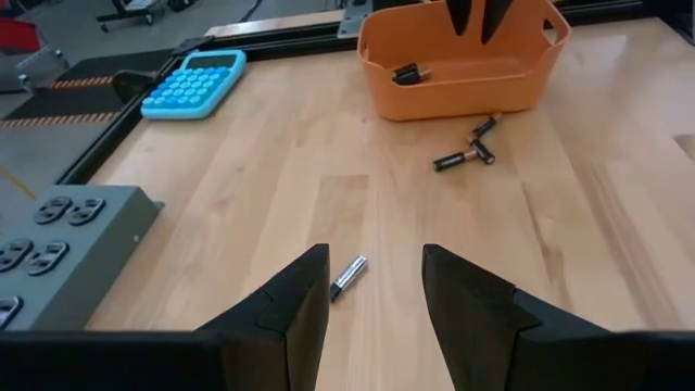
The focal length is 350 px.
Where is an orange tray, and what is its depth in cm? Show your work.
Pixel: (505, 80)
Edges: (362, 65), (561, 49)
Size in pixels = √((561 − 362)² + (65 − 49)²) = 200 px
True size ≈ 18.4 cm
Depth = focal length × true size / size in pixels = 350 × 18.4 / 200 = 32.2 cm
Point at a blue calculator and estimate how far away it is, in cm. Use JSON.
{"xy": [187, 97], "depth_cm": 47.9}
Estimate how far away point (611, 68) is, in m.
0.404
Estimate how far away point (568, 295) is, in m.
0.238
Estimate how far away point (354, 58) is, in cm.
52.6
